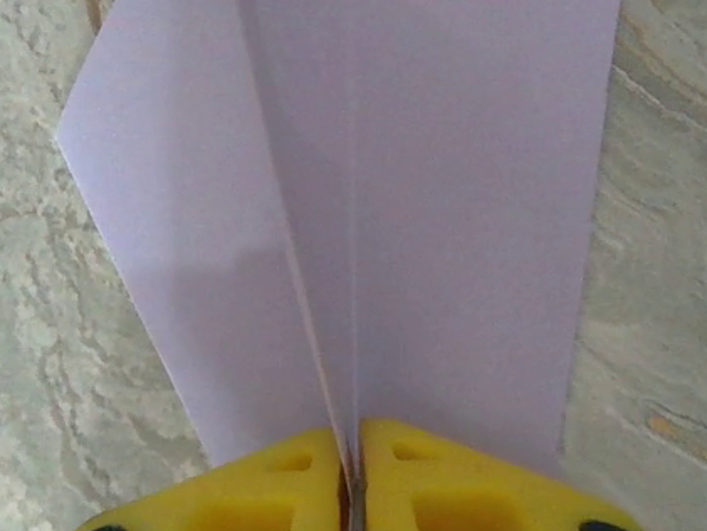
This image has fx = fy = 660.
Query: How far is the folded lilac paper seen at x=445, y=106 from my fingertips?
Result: roughly 0.061 meters
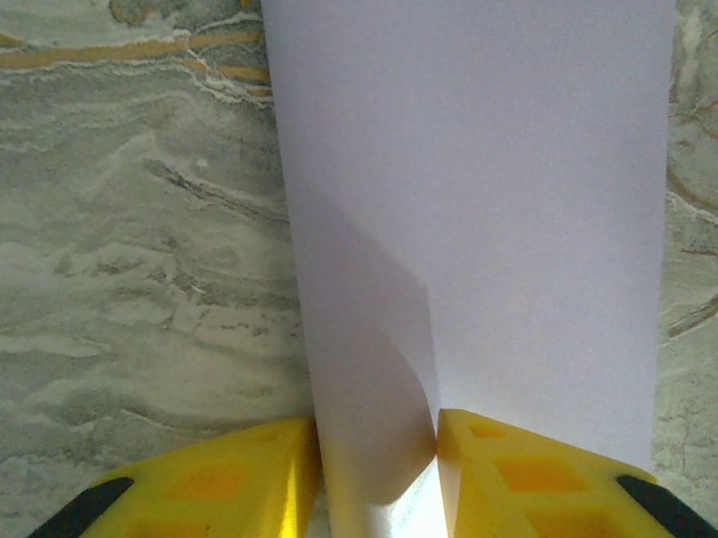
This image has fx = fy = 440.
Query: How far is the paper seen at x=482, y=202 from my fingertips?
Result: roughly 0.055 meters
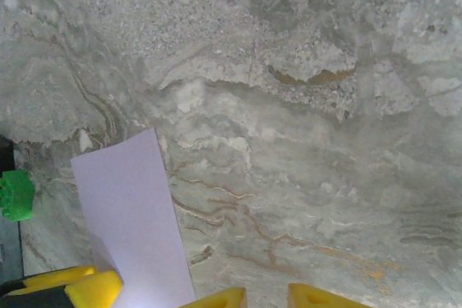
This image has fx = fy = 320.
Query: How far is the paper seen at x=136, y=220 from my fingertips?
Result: roughly 0.165 meters
